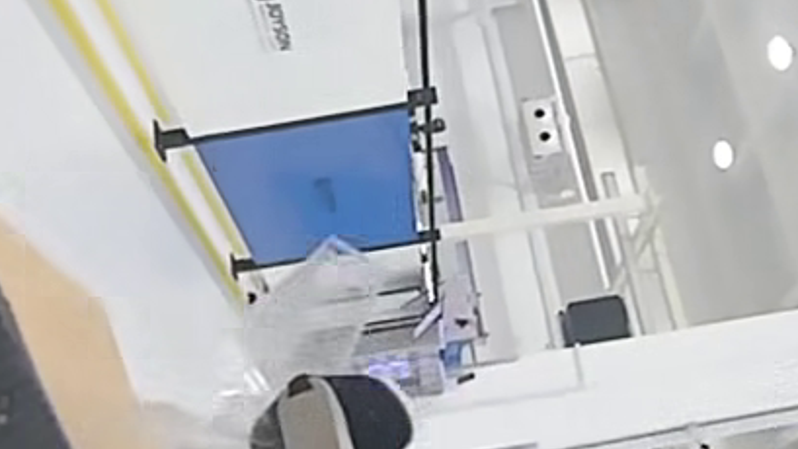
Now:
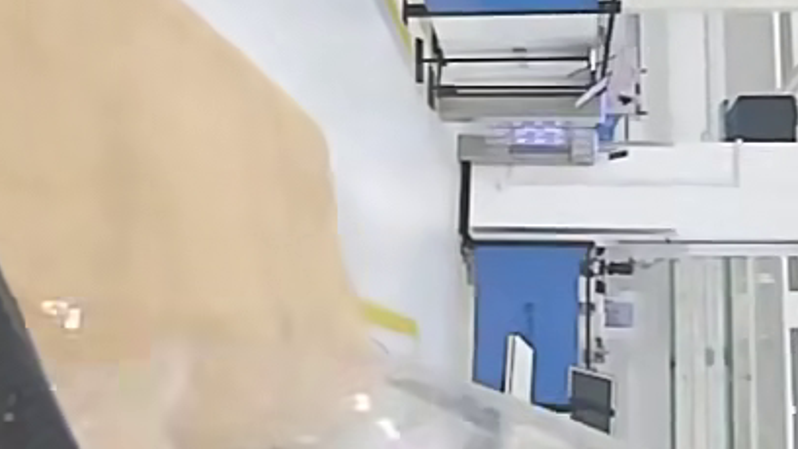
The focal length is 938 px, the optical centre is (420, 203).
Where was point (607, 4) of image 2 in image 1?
[427, 234]
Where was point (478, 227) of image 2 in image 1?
out of view
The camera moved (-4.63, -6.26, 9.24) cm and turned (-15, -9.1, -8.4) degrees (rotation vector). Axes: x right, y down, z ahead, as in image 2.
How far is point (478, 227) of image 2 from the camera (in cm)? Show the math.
Same point in image 1: out of view, so can't triangulate
Estimated depth ≈ 674.3 cm
